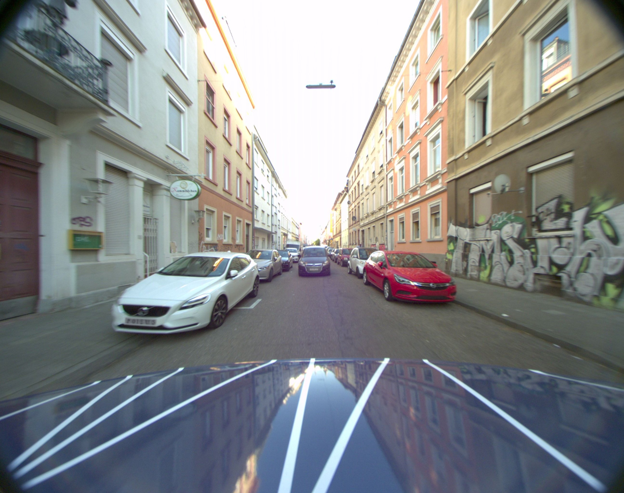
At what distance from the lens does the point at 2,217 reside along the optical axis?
420 centimetres

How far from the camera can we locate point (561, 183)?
5.69 m

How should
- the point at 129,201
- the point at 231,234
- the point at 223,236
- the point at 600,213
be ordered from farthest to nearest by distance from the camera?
the point at 231,234, the point at 223,236, the point at 129,201, the point at 600,213

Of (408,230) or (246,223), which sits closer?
(408,230)

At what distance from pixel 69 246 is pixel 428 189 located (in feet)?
46.3

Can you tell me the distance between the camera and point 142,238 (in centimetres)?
754

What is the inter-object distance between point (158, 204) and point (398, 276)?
867 centimetres

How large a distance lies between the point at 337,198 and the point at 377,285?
51.7 metres

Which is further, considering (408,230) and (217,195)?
(408,230)

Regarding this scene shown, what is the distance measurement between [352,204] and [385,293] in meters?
31.6

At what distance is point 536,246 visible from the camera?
20.5ft

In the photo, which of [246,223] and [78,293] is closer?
[78,293]

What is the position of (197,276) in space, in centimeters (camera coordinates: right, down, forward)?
(-309, 72, 583)

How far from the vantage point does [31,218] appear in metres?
4.63

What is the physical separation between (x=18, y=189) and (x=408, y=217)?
16006 millimetres

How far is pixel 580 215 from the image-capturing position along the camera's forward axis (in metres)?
5.14

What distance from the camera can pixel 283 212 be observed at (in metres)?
38.8

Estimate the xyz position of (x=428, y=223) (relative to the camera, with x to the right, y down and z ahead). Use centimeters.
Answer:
(635, -142, 1208)

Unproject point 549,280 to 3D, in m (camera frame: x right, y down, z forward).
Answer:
(6.40, 0.85, 5.94)

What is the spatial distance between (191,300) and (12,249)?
3.93 m

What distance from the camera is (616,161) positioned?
14.9 feet

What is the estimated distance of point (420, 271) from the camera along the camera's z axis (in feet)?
21.2

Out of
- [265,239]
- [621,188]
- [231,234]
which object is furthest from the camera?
[265,239]
